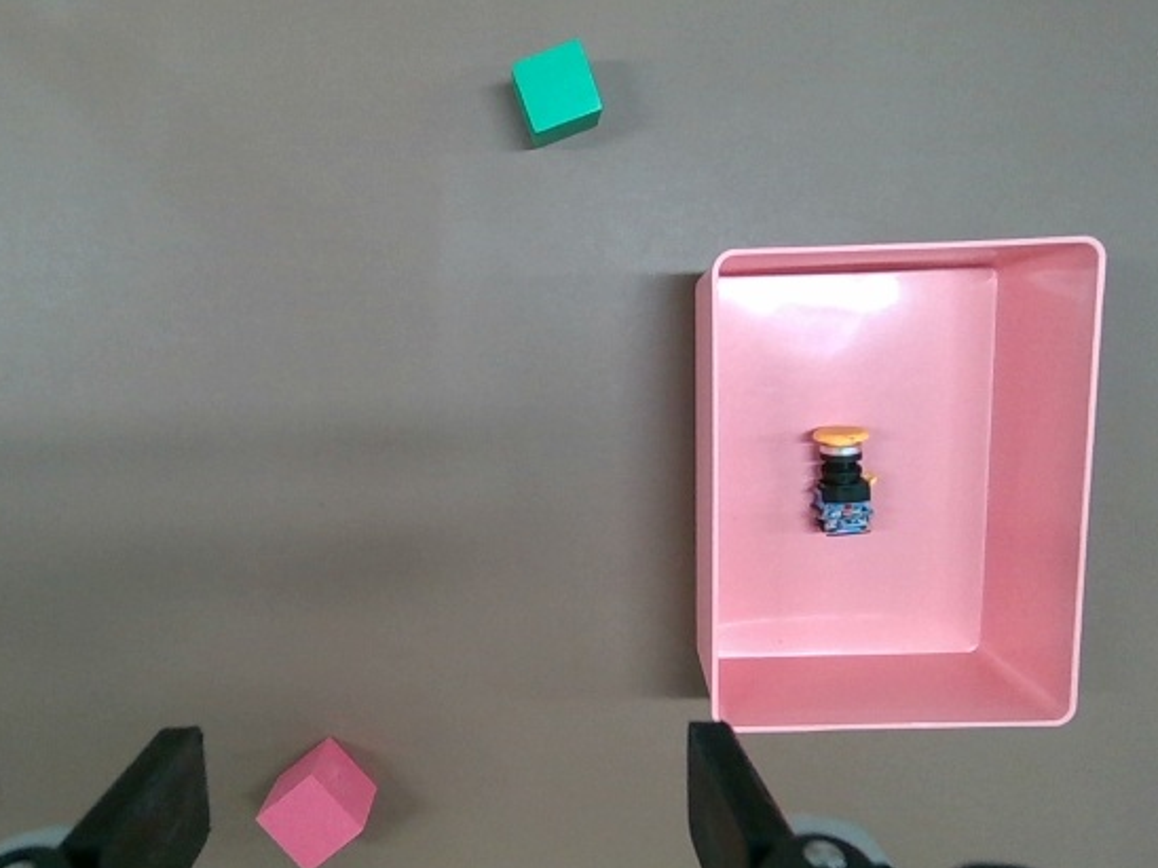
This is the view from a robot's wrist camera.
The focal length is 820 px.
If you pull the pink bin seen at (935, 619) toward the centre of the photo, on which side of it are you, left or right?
left

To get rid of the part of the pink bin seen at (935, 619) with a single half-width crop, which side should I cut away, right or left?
right

